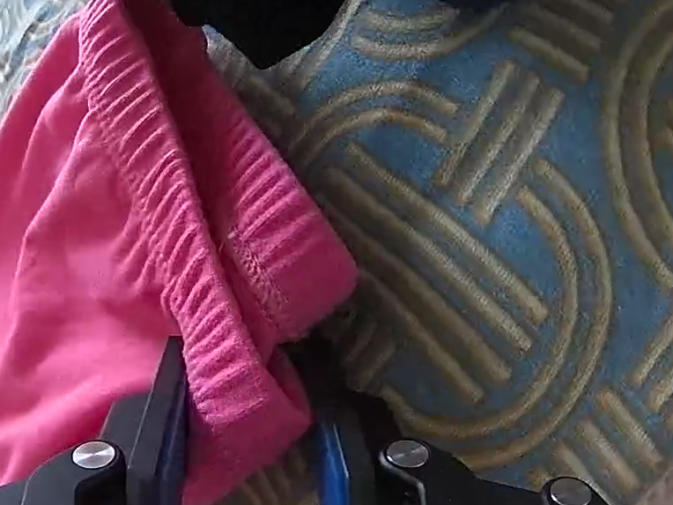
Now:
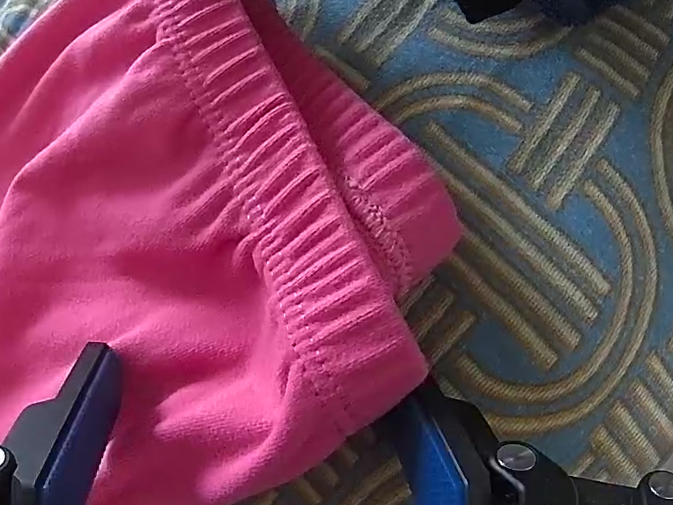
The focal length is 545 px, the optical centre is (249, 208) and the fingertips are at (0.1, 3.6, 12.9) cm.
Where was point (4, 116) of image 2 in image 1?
[13, 175]
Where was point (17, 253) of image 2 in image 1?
[32, 298]
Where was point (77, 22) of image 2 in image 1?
[42, 90]
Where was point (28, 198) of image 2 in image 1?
[37, 249]
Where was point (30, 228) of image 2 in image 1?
[40, 275]
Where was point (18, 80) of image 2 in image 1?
[16, 142]
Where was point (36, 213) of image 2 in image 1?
[43, 262]
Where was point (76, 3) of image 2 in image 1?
[44, 70]
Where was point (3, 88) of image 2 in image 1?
[8, 149]
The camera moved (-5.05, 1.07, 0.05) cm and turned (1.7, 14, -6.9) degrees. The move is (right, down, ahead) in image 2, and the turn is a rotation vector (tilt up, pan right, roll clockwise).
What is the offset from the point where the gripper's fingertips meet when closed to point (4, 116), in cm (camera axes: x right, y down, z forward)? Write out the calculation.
Same point in image 1: (13, 175)
Lens distortion: significant, but it mostly cancels in the depth
With the camera's turn undone = (13, 175) rotated by (-1.7, -14, 6.9) degrees = (-161, 146)
Shift in x = -161 − 4 = -165 px
Pixels from centre = -161 − 249 = -410 px
Depth = (focal length × move right − pixels from centre × move ahead) ÷ shift = (545 × (-5.05) − (-410) × 0.05) ÷ (-165) = (-2752.25 − (-20.5)) ÷ (-165) = -2731.75 ÷ (-165) = 16.6 cm
Right of the camera ≈ -8.1 cm
Down from the camera ≈ -3.0 cm
From the fingertips = (right, down, depth) − fingertips = (-8.1, -3.0, 16.6) − (0.1, 3.6, 12.9) = (-8.2, -6.6, 3.7) cm
Between the fingers? no
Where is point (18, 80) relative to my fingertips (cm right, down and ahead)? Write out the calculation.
Same point in image 1: (16, 142)
Lens distortion: significant, but it mostly cancels in the depth
With the camera's turn undone = (16, 142) rotated by (-1.7, -14, 6.9) degrees = (-151, 109)
Shift in x = -151 − 18 = -169 px
Pixels from centre = -151 − 249 = -400 px
Depth = (focal length × move right − pixels from centre × move ahead) ÷ shift = (545 × (-5.05) − (-400) × 0.05) ÷ (-169) = (-2752.25 − (-20)) ÷ (-169) = -2732.25 ÷ (-169) = 16.2 cm
Right of the camera ≈ -7.5 cm
Down from the camera ≈ -4.1 cm
From the fingertips = (right, down, depth) − fingertips = (-7.5, -4.1, 16.2) − (0.1, 3.6, 12.9) = (-7.6, -7.7, 3.3) cm
Between the fingers? no
